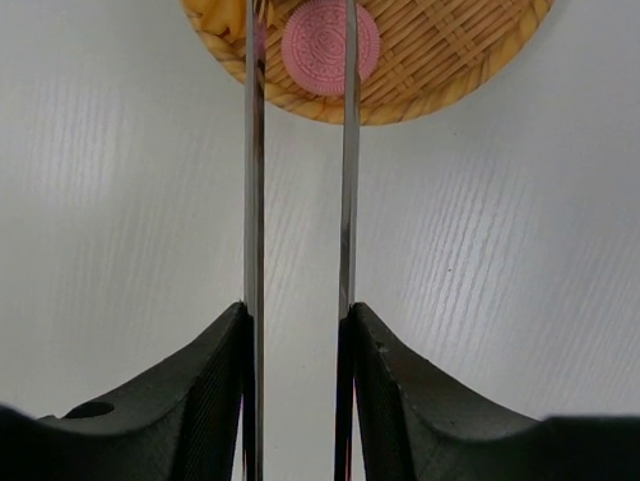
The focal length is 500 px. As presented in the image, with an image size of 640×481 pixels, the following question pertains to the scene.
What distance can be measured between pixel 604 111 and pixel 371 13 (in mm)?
122

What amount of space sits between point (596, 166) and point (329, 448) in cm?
21.0

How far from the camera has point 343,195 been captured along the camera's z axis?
256 mm

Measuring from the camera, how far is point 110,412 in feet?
0.23

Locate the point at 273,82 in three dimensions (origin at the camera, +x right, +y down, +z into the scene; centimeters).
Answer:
(-2.2, -7.3, 22.9)

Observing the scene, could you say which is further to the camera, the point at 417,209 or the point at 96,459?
the point at 417,209

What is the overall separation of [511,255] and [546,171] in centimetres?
4.5

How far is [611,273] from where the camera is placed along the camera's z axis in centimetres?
25.9

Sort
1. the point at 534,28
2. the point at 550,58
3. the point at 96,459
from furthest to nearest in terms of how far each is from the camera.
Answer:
the point at 550,58
the point at 534,28
the point at 96,459

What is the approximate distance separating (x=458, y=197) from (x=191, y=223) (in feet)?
0.46

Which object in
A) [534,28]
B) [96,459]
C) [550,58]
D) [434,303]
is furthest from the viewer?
[434,303]

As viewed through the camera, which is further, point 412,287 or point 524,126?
point 412,287

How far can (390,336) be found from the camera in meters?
0.11

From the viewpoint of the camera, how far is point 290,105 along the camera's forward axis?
227 millimetres

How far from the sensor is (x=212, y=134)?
254 mm

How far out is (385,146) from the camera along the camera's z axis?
0.823ft

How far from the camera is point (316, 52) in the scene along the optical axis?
0.730 ft

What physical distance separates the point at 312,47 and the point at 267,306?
0.442 feet

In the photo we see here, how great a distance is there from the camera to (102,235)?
0.27 m

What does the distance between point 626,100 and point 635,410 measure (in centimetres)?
16.6

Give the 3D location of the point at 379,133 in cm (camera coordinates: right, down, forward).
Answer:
(2.9, -5.3, 24.9)

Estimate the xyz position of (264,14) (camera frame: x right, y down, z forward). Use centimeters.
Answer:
(-2.5, -10.1, 22.3)

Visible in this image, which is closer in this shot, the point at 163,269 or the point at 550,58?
the point at 550,58
